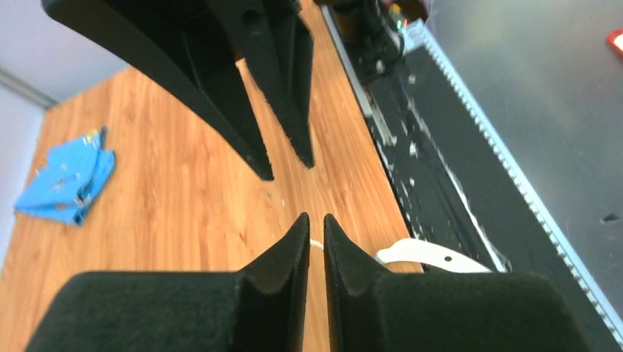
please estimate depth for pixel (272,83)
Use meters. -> Approx. 0.144 meters
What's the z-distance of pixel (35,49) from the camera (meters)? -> Approx. 0.698 meters
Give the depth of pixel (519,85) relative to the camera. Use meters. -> Approx. 0.373 meters
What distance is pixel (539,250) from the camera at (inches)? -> Approx. 11.7 inches
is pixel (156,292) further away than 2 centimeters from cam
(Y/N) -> Y
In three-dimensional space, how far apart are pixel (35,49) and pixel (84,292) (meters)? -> Approx. 0.945 meters
